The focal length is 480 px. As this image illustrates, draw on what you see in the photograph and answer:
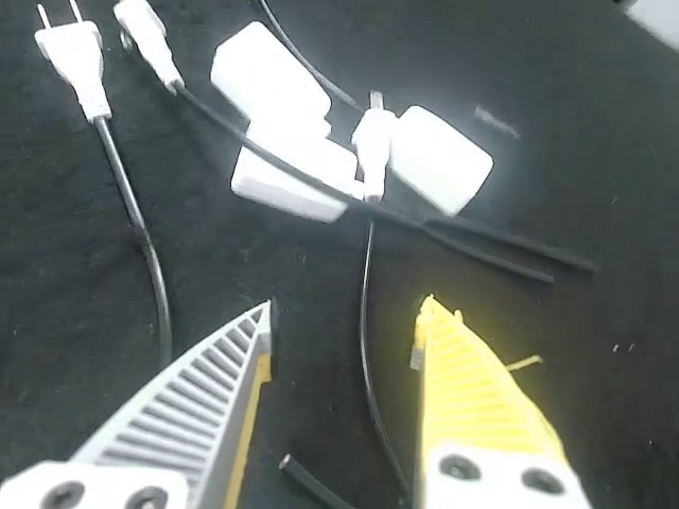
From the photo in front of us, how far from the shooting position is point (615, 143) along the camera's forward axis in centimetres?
28.9

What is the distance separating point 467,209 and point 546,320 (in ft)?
0.21

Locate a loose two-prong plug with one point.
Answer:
(73, 58)

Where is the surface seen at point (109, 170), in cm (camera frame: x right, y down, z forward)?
(-8.6, -3.0, 19.1)

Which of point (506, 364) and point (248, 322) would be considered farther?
point (506, 364)

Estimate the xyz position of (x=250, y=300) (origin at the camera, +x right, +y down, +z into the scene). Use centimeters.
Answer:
(-3.0, 2.1, 18.9)

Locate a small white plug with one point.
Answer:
[371, 139]

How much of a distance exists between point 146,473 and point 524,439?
61 mm

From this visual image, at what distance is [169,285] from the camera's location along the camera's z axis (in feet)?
0.60

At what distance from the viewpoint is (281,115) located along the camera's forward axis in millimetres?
201

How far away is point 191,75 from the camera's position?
0.22 metres

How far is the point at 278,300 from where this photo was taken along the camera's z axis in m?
0.19

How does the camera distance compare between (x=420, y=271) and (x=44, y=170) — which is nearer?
(x=44, y=170)

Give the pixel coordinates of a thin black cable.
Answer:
(363, 319)

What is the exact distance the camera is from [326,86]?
0.23 m

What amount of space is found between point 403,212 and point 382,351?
0.06 meters

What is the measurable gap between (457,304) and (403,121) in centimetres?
8.6

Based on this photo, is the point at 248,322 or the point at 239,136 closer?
the point at 248,322

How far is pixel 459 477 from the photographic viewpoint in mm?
76

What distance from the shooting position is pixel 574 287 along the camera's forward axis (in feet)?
0.79
